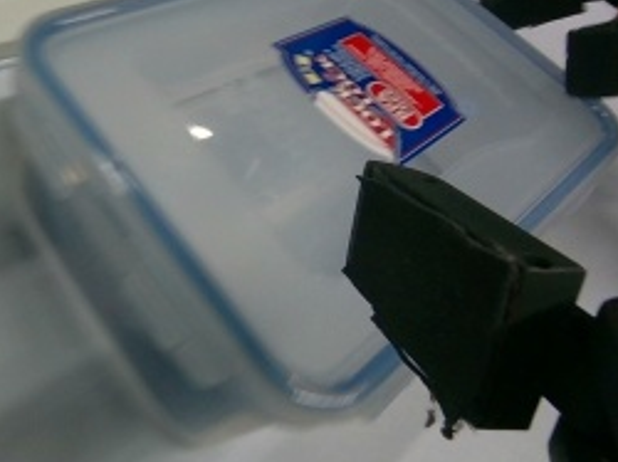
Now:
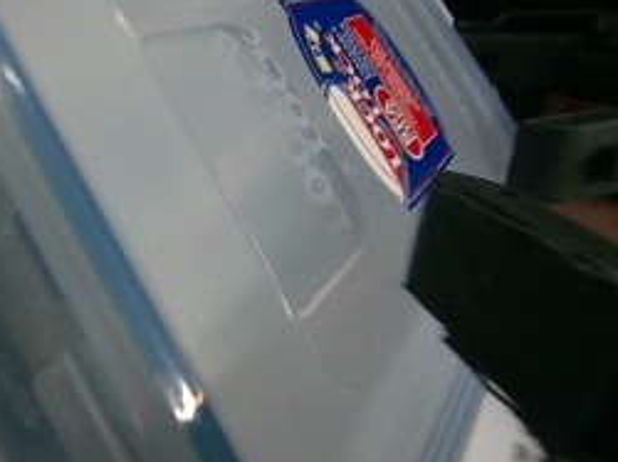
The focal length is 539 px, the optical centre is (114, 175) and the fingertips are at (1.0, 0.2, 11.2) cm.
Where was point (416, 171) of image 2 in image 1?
[411, 138]
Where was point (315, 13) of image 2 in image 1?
[309, 44]
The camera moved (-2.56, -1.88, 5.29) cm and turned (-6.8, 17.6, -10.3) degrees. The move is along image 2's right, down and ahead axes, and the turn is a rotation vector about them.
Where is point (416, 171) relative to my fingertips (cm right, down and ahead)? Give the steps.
Same point in image 1: (411, 138)
Lens distortion: small
Corrected for the turn = (411, 138) rotated by (6.8, -17.6, 10.3) degrees = (231, 115)
Shift in x = 231 - 416 = -185 px
Pixels from centre = 231 - 114 = 117 px
Depth = (focal length * move right - pixels from centre * move ahead) / shift = (539 * (-2.56) - 117 * 5.29) / (-185) = (-1379.84 - 618.93) / (-185) = -1998.77 / (-185) = 10.8 cm
Right of the camera = (x - centre x) * depth / focal length = (416 - 114) * 10.8 / 539 = 6.1 cm
Down from the camera = (y - centre y) * depth / focal length = (171 - 175) * 10.8 / 539 = -0.1 cm
Offset = (right, down, depth) - fingertips = (6.1, -0.1, 10.8) - (1.0, 0.2, 11.2) = (5.1, -0.3, -0.4) cm
Would closing now pinch that exact spot? no
